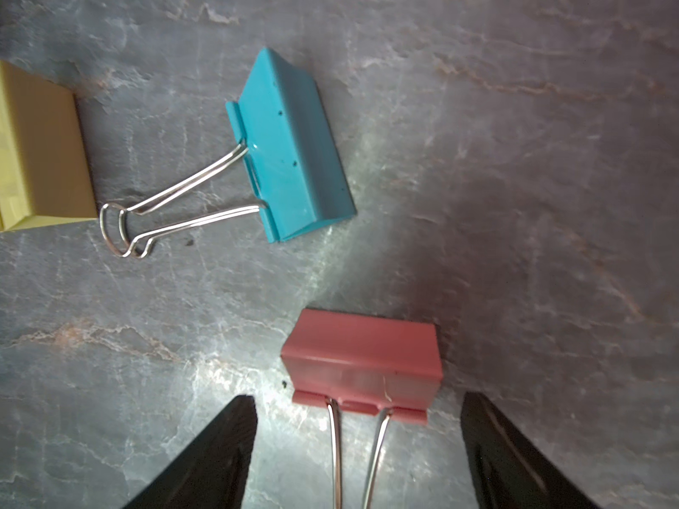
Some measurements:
Operator: remaining TCP advance to the yellow clip?
Robot: 0.042 m
Operator: Compute the lateral displacement of the yellow clip from the center of the fingertips.
Robot: Left: 0.119 m
